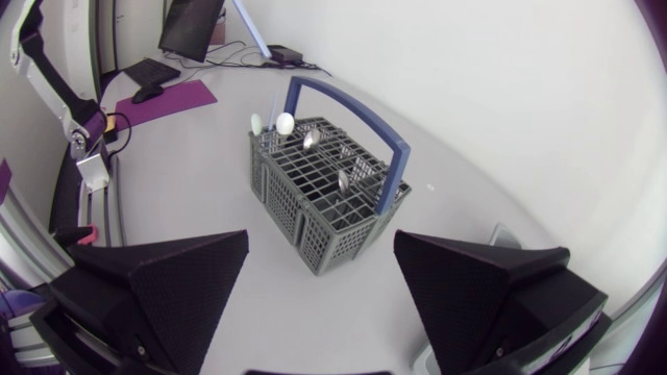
Estimate how far from the lens the spot at 219,332 is. Use inches. Digits only.
Answer:
9
Between the spot at 289,27 and the spot at 378,259, what's the distance (inches)? Digits only.
Answer:
51
From the camera's point of view, which is nearer: the spot at 289,27 or the spot at 352,273?
Answer:
spot at 352,273
